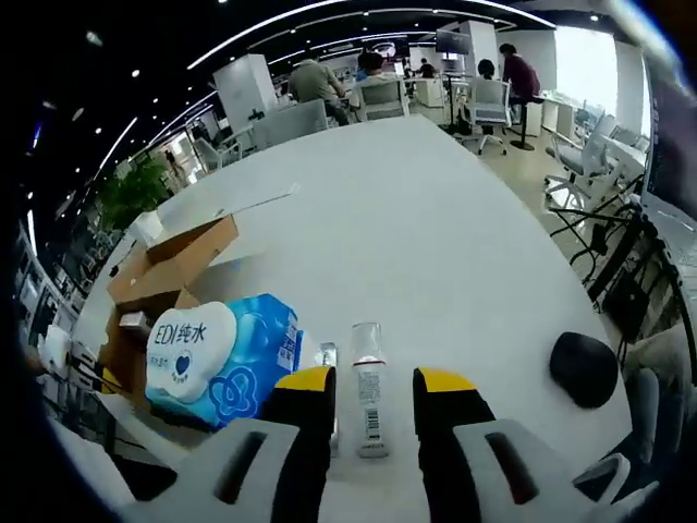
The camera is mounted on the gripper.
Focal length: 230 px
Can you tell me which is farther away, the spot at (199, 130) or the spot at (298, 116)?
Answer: The spot at (199, 130).
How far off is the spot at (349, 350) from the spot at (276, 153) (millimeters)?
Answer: 926 millimetres.
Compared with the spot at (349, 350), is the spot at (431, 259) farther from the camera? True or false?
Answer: True.
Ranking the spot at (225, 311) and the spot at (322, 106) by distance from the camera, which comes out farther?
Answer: The spot at (322, 106).
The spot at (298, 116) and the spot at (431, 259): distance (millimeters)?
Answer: 1228 millimetres.
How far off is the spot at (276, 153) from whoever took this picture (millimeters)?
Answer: 851 millimetres.
